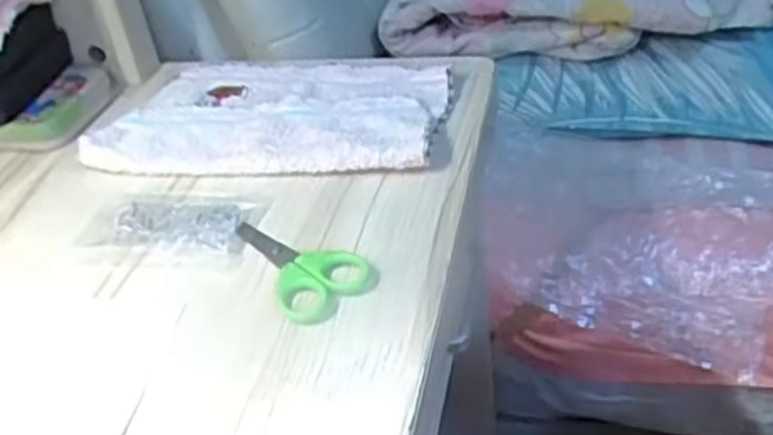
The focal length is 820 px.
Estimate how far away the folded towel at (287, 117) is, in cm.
55.5
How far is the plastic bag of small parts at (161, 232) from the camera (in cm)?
46.6
